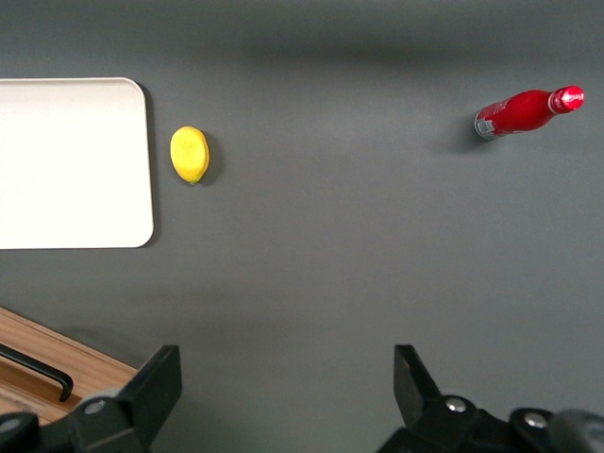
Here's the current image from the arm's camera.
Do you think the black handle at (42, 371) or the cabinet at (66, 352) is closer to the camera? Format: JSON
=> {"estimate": "black handle"}
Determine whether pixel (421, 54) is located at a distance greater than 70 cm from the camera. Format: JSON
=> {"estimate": false}
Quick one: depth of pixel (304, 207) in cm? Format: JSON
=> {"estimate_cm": 60.2}
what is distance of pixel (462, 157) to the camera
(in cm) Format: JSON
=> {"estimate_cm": 59.5}
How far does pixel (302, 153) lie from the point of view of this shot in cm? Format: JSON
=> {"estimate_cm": 59.1}
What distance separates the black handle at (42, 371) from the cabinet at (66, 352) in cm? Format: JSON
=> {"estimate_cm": 10.6}
